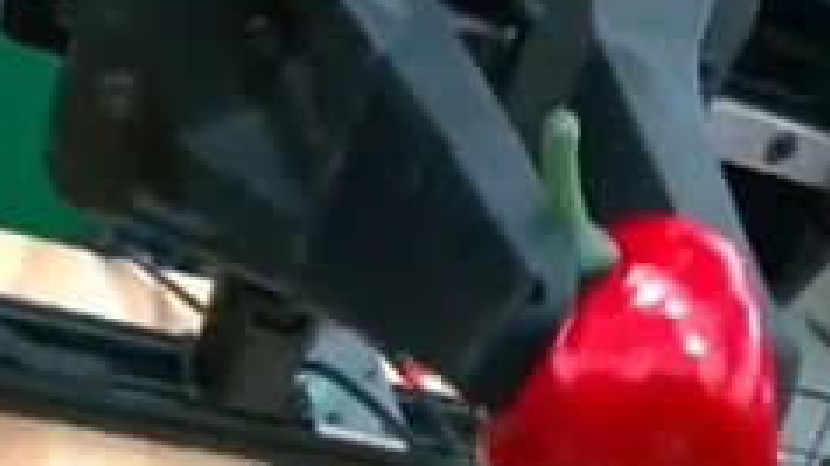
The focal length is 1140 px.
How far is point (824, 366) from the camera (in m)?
3.680
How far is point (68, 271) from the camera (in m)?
0.648
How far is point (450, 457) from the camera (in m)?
0.596
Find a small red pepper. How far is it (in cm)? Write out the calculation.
Location: (632, 439)
Edge pixels: (534, 367), (775, 367)
Apparent size = 775 − 534 = 241 px
True size ≈ 2.0 cm
Distance from the camera = focal length × true size ÷ apparent size = 1140 × 2.0 ÷ 241 = 9.5 cm
